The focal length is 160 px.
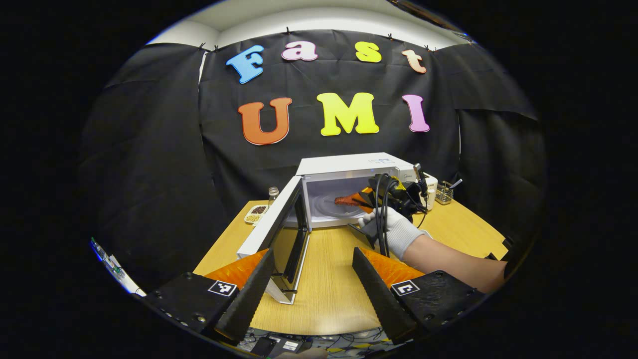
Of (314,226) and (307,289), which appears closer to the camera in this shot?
(307,289)

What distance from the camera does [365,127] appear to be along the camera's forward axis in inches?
33.72

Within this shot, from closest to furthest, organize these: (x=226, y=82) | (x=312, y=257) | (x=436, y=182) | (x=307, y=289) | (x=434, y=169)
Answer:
(x=307, y=289) < (x=312, y=257) < (x=436, y=182) < (x=226, y=82) < (x=434, y=169)

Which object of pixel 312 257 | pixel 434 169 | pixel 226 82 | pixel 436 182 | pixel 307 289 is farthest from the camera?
pixel 434 169

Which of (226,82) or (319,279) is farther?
(226,82)

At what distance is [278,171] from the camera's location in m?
0.879

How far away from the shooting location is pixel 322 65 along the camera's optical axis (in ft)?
2.378

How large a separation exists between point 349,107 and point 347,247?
0.819 metres

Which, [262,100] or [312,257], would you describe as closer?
[312,257]

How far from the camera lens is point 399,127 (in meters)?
0.836

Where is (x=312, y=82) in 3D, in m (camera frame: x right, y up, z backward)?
(-0.029, 0.667, -0.763)

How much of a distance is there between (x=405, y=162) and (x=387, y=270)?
0.521 m

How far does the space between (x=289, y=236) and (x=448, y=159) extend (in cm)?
113.5

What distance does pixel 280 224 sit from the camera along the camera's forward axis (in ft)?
0.891

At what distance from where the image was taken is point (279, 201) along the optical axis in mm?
328

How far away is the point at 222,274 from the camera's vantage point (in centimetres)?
8.4

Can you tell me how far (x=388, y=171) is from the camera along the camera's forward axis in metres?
0.488

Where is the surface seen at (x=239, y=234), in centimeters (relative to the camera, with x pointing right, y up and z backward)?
(-30.7, -23.3, -54.5)

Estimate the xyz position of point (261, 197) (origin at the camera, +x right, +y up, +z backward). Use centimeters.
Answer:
(-33.8, -10.7, -91.8)

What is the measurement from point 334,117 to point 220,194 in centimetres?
87.2

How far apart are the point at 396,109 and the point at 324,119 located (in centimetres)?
46.1

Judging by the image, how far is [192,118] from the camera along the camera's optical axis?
63.0cm

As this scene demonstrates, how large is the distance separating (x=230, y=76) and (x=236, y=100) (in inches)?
8.77
